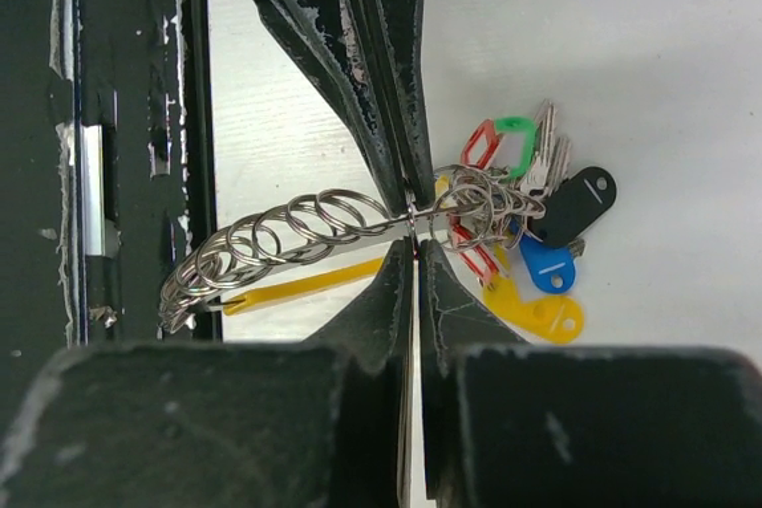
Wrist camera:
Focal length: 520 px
Horizontal side of the black tag @ (582, 196) where the fingertips appear: left
Vertical direction in the photo, the yellow tag @ (552, 318) to the black tag @ (582, 196): up.
Answer: to be horizontally centred in the photo, the yellow tag @ (552, 318) moves left.
